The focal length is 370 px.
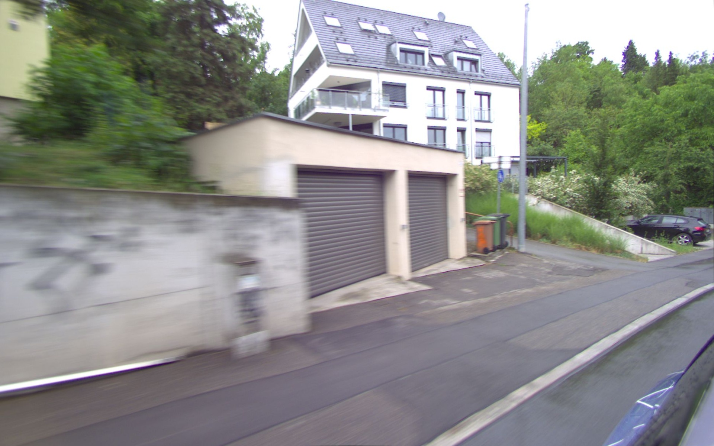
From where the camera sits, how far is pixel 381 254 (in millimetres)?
7671

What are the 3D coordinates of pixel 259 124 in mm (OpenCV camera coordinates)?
(-1262, -1229, 5015)

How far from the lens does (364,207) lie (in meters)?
7.08

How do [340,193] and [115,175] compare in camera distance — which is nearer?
[115,175]

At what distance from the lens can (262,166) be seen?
5063 mm

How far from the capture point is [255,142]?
5.13 m

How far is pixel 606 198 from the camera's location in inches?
746

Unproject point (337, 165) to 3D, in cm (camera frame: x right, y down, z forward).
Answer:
(-25, -85, 608)

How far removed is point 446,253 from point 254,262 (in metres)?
7.41

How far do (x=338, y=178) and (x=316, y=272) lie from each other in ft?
5.44

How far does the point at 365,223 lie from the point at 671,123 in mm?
33415

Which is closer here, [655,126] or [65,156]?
[65,156]

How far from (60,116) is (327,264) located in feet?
23.5

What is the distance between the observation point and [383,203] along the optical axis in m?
7.69

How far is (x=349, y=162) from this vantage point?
6.33 meters

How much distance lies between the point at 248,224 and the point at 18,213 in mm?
1847

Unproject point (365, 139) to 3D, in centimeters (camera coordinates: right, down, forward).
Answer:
(24, -138, 672)

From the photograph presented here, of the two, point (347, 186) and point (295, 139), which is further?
point (347, 186)

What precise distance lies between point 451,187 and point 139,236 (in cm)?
846

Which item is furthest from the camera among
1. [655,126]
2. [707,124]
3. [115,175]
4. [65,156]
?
[655,126]

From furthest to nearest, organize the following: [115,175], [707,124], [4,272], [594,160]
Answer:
[707,124] → [594,160] → [115,175] → [4,272]

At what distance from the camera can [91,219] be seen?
3.09m

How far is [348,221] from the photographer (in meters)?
6.70
